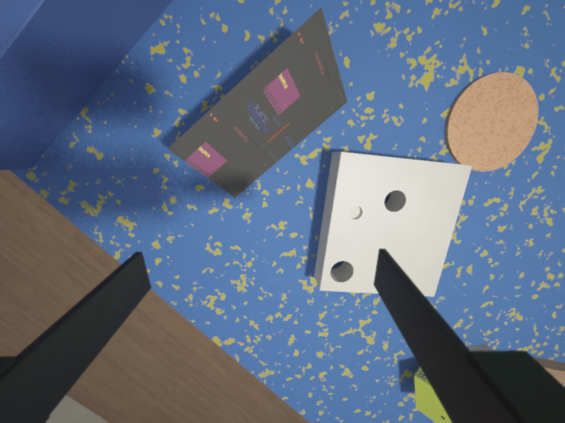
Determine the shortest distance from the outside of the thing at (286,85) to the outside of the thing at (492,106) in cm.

11

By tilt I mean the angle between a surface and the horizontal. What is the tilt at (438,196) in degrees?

0

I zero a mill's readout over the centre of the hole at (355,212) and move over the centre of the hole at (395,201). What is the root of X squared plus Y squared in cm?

4

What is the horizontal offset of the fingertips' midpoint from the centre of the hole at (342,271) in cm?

10

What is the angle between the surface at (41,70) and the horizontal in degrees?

90

